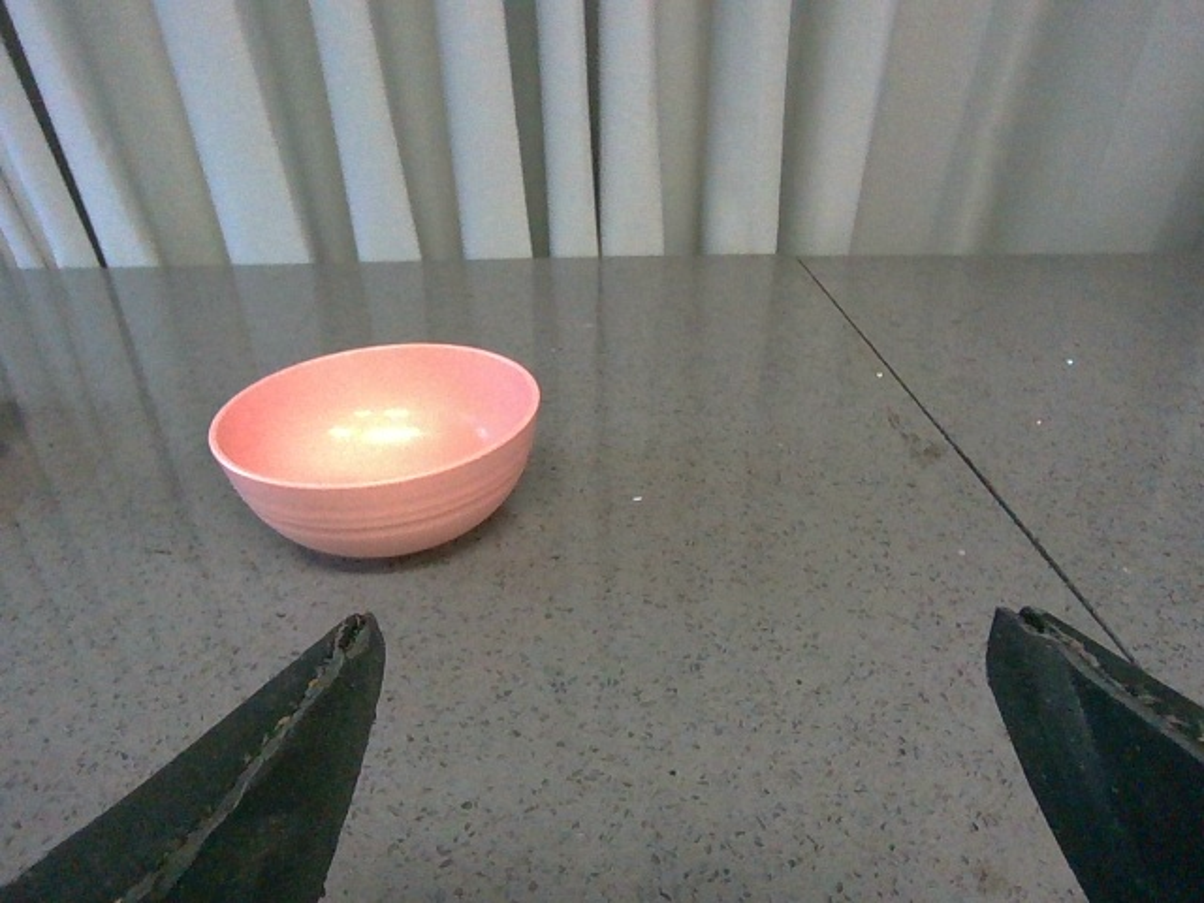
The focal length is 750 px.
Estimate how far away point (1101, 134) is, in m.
0.685
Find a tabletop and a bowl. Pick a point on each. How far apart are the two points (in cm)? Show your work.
Tabletop: pixel (960, 452), depth ≈ 39.4 cm
Bowl: pixel (377, 446), depth ≈ 37.9 cm
Difference in the image plane ≈ 30.3 cm
Depth difference = 39.4 − 37.9 = 1.5 cm
Distance = √(difference in the image plane² + depth difference²) = √(30.3² + 1.5²) = 30.3 cm
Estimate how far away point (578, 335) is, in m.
0.546
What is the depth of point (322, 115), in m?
0.683
